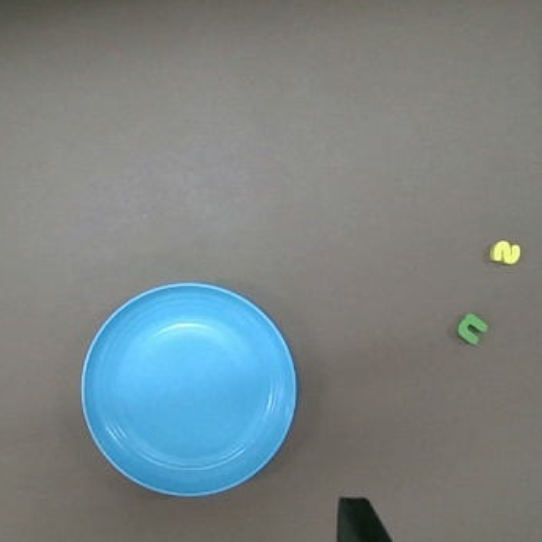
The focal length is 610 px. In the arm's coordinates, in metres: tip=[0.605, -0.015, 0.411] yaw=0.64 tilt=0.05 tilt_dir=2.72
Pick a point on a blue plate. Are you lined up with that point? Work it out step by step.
Blue plate: at (187, 377)
Spot straight below the gripper: (198, 327)
Offset right in the image ≈ -0.011 m
Offset up in the image ≈ -0.048 m
Image right, in the arm's axes = (cos(yaw), sin(yaw)) = (cos(0.64), sin(0.64)) = (0.802, 0.597)
Image up, in the arm's axes = (-sin(yaw), cos(yaw)) = (-0.597, 0.802)
Move = offset right · image right + offset up · image up = -0.011 · (0.802, 0.597) + (-0.048) · (-0.597, 0.802) = (0.020, -0.045) m
Target = tip + move = (0.605, -0.015) + (0.020, -0.045) = (0.625, -0.060) m
Length of the move = √(0.020² + (-0.045)²) = 0.049 m
Lined up (within 0.02 m)? 0.049 ≥ 0.02, so no
